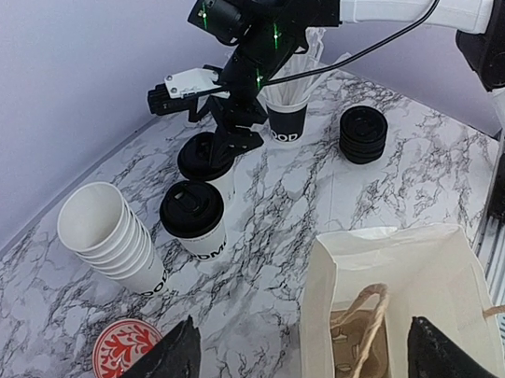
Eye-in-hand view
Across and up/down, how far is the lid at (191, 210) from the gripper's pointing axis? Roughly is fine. The sideways and vertical offset from the gripper's axis to the lid at (191, 210) is 0.14 m to the left and 0.12 m down.
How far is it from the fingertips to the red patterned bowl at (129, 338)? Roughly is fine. Close to 0.39 m.
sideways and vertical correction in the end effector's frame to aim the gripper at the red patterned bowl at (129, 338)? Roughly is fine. You'd move 0.24 m to the left and 0.27 m down.
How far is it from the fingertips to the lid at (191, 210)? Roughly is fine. Close to 0.33 m.
